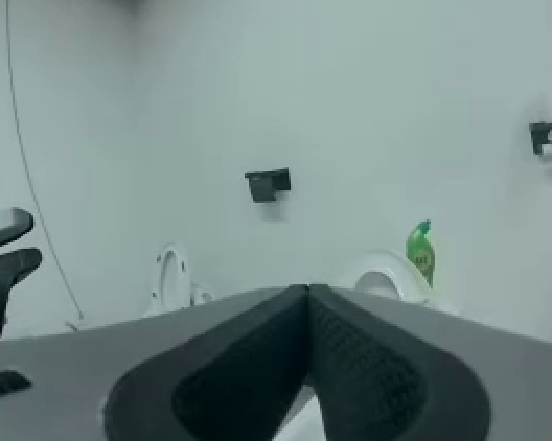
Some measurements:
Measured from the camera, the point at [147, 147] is 2056 mm away.
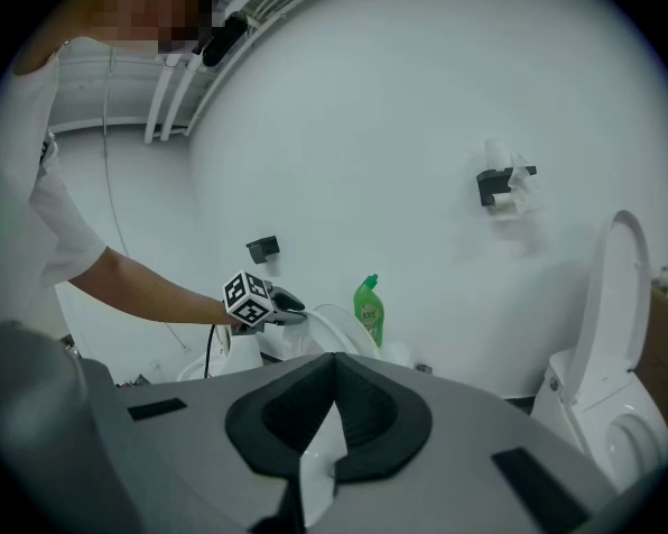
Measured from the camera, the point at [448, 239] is 518 mm away.
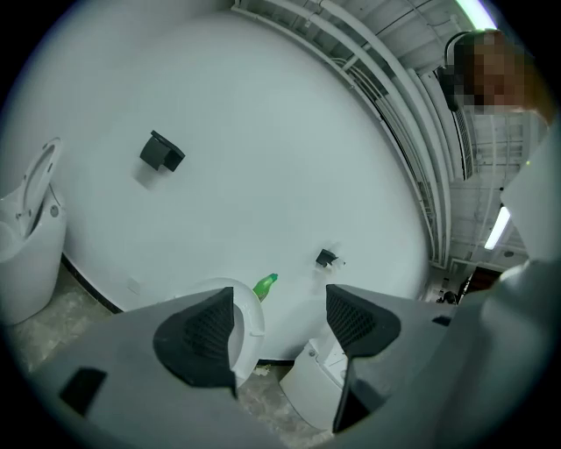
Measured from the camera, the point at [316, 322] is 931 mm away.
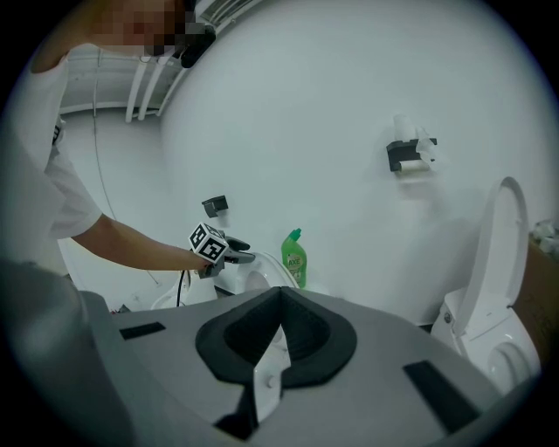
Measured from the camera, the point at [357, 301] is 638 mm away.
